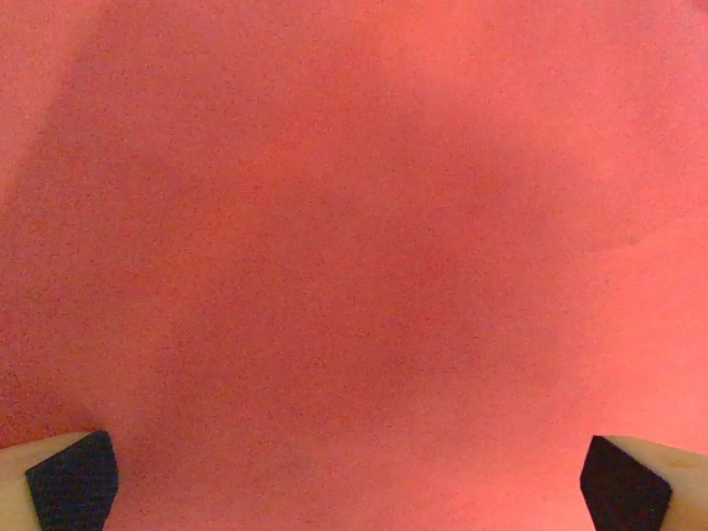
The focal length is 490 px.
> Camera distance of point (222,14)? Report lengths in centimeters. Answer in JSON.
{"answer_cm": 10.1}
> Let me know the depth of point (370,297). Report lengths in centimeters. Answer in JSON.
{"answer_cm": 11.6}
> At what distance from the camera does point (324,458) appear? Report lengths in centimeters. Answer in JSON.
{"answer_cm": 11.2}
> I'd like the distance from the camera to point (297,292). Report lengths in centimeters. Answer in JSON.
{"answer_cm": 10.9}
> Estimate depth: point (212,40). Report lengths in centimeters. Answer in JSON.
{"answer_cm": 10.1}
